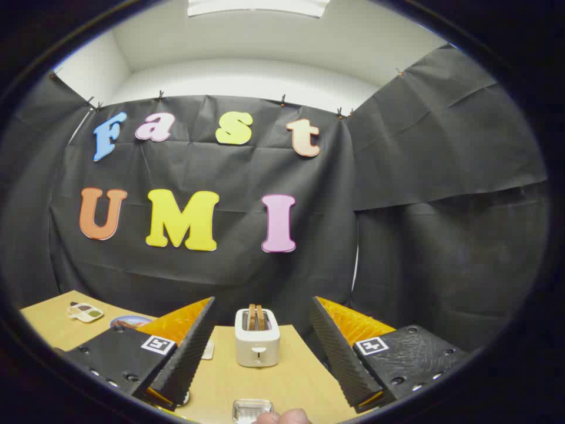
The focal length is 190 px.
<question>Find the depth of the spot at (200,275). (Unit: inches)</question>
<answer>29in</answer>
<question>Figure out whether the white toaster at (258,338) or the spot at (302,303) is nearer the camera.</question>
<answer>the white toaster at (258,338)</answer>
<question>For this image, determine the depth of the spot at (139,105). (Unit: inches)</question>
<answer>29in</answer>
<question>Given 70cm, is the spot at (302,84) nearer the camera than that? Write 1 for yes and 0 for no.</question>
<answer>0</answer>
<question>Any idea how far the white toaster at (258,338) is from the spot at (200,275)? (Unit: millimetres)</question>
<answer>480mm</answer>
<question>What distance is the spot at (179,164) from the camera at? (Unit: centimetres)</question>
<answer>82cm</answer>
